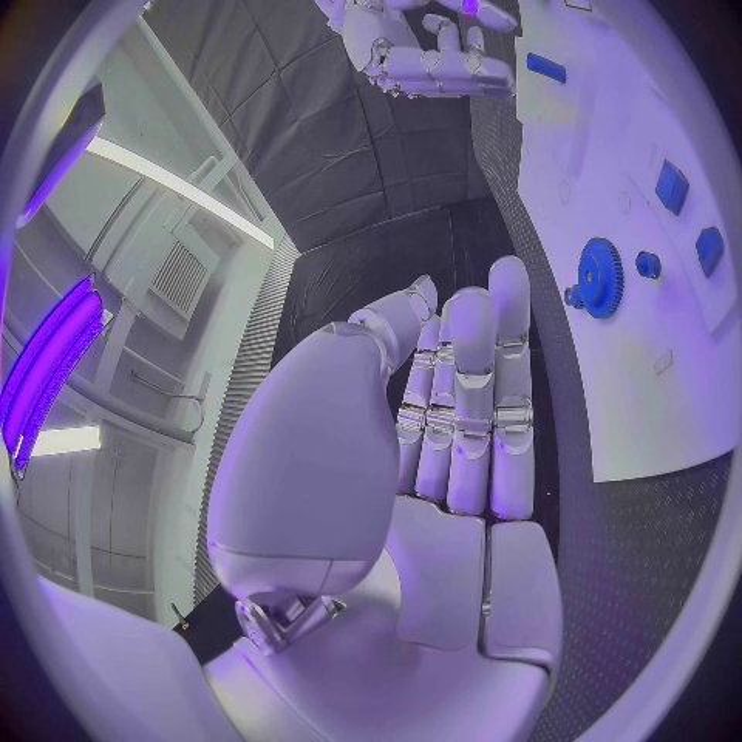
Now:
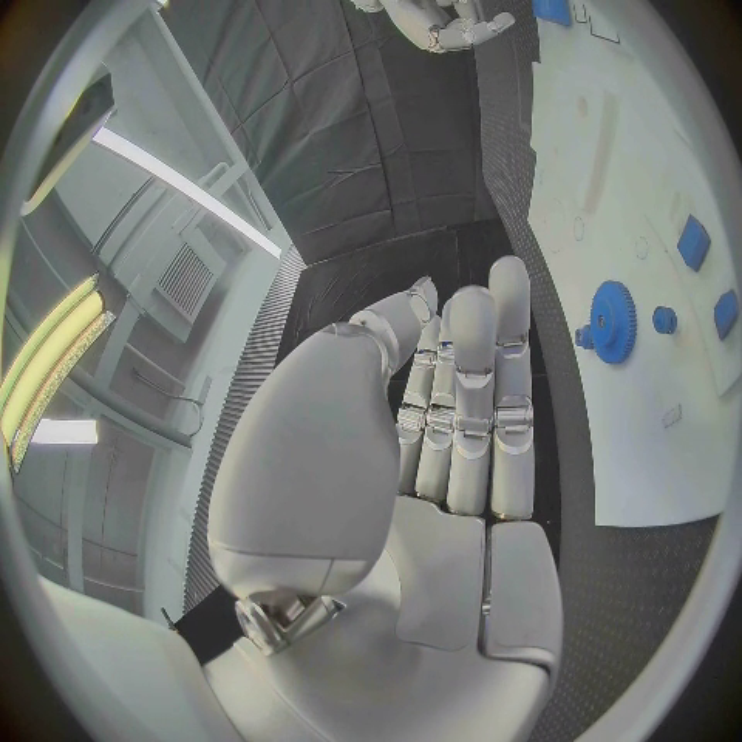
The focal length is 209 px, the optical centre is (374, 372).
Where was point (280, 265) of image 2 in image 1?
[274, 255]
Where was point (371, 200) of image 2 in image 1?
[363, 183]
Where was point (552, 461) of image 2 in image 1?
[551, 433]
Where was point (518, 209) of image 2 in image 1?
[508, 181]
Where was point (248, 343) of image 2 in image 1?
[245, 336]
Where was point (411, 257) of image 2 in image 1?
[405, 237]
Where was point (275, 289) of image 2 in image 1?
[270, 280]
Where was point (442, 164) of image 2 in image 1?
[433, 144]
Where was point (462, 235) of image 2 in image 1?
[456, 214]
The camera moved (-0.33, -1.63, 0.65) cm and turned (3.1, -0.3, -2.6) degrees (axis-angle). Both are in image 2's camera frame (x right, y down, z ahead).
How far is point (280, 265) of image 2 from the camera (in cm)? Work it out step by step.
Same point in image 1: (274, 255)
Lens distortion: too large to triangulate
Depth ≈ 155.5 cm
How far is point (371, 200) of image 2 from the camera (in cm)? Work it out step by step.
Same point in image 1: (363, 183)
Lens distortion: too large to triangulate
Depth ≈ 99.6 cm
